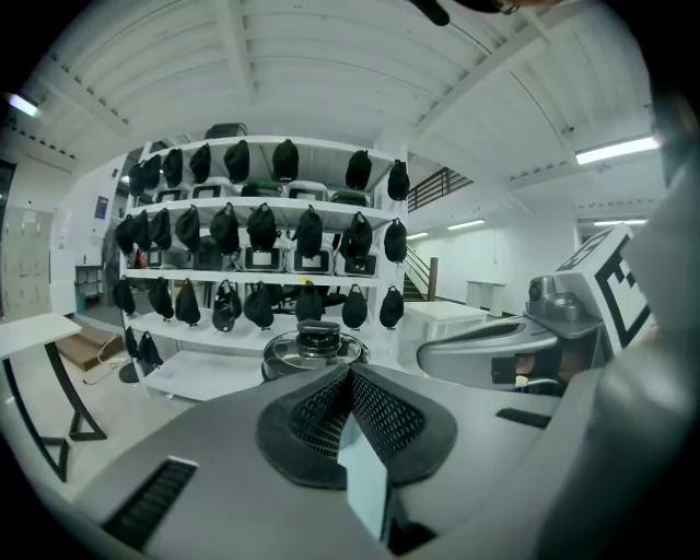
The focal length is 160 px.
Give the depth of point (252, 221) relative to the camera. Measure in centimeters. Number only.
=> 71.8
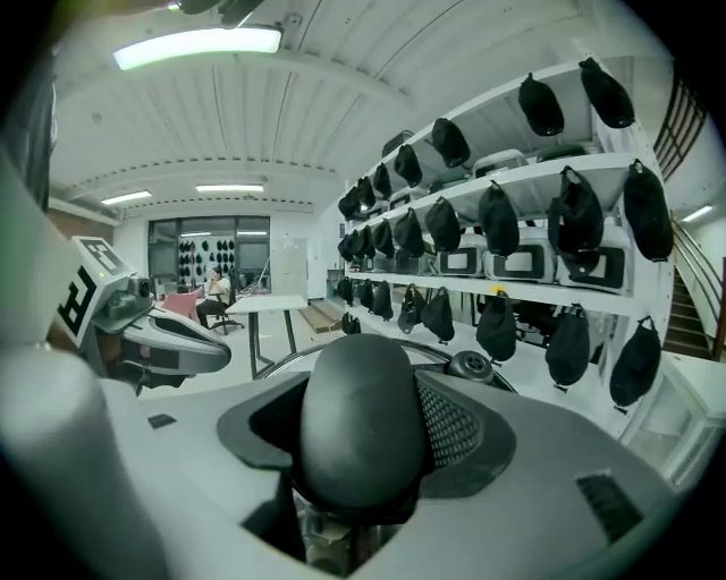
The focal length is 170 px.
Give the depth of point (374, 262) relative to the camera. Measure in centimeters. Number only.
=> 146.4
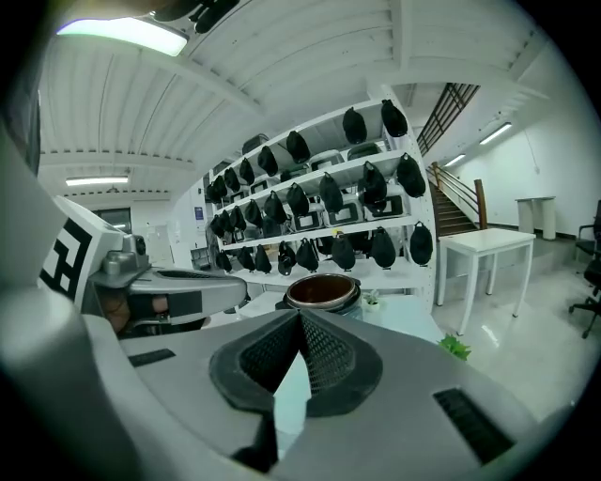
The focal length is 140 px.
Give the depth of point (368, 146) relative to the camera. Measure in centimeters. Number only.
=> 96.7
